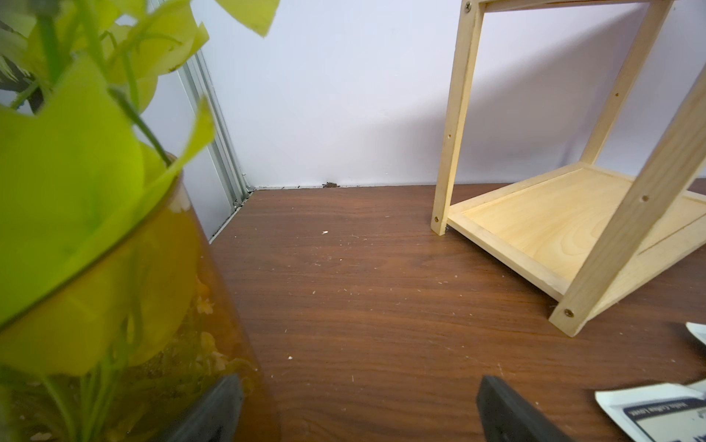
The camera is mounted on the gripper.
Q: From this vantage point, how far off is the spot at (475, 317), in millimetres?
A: 226 millimetres
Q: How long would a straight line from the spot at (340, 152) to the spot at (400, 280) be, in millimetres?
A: 304 millimetres
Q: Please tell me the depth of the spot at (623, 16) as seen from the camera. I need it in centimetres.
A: 34.3 centimetres
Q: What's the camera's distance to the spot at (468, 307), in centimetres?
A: 23.6 centimetres
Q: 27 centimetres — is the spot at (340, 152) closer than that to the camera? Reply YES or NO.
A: NO
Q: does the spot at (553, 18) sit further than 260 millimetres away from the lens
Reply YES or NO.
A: YES
